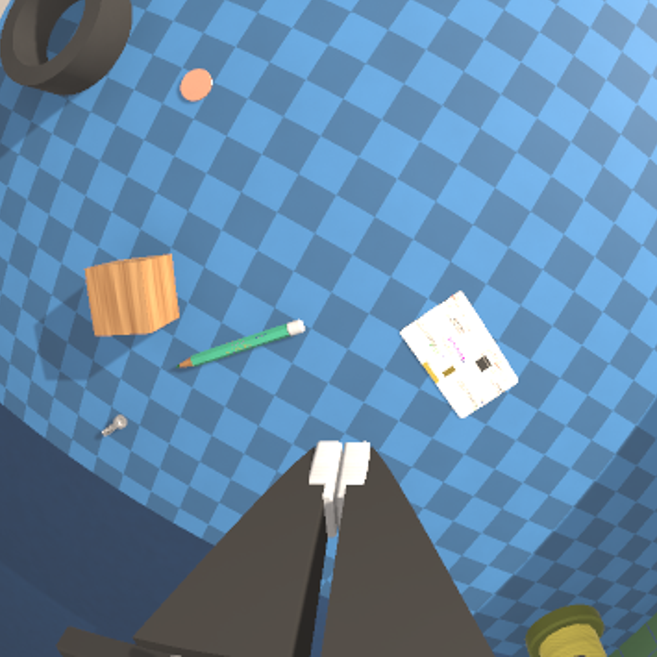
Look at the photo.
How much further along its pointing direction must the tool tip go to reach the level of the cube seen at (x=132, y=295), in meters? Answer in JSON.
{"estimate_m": 0.160}

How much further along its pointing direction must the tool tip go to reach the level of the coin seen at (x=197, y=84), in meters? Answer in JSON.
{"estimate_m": 0.211}

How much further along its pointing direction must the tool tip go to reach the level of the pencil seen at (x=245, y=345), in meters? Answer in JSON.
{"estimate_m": 0.199}

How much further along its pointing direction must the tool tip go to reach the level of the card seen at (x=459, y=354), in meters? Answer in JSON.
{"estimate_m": 0.208}

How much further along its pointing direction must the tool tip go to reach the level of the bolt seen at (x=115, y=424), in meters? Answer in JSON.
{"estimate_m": 0.194}

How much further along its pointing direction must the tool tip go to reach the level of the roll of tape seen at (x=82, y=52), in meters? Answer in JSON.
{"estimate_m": 0.169}

